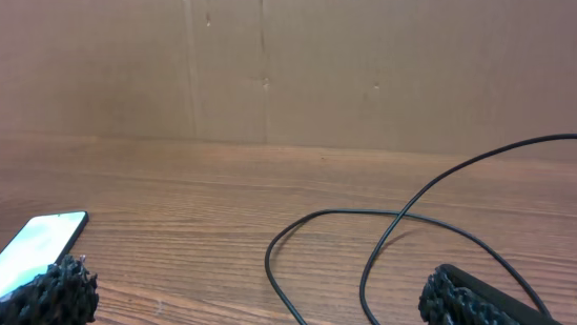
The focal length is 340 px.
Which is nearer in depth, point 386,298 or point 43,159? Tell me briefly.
Between point 386,298 and point 43,159, the one more in the foreground is point 386,298.

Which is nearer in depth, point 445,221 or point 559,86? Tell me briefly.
Between point 445,221 and point 559,86, the one more in the foreground is point 445,221.

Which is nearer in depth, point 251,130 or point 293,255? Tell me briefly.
Between point 251,130 and point 293,255, the one more in the foreground is point 293,255.

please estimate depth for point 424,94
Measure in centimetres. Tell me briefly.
Point 424,94 is at a depth of 56.9 cm.

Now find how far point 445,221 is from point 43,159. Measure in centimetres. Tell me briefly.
The distance of point 43,159 from point 445,221 is about 68.9 cm.

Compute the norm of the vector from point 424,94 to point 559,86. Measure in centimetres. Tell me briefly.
Point 559,86 lies at a distance from point 424,94 of about 18.8 cm.

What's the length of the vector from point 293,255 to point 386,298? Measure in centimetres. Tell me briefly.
Point 386,298 lies at a distance from point 293,255 of about 10.3 cm.

